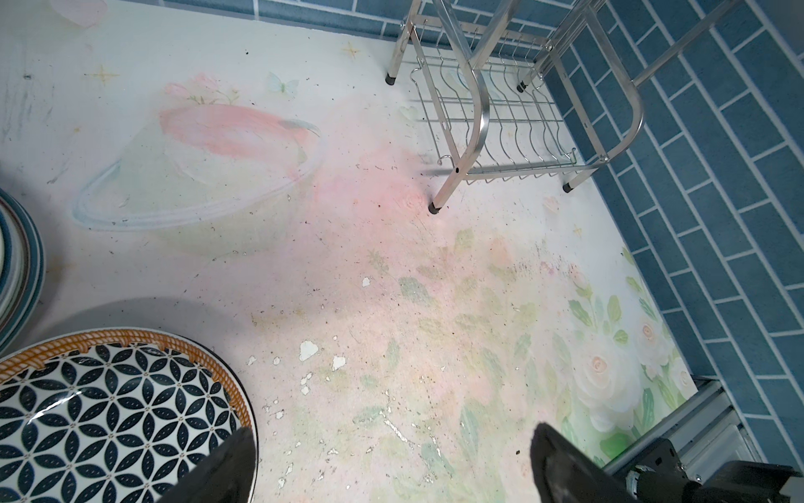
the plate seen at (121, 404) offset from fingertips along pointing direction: 9.4 cm
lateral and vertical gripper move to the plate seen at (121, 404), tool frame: left by 21.9 cm; down by 10.4 cm
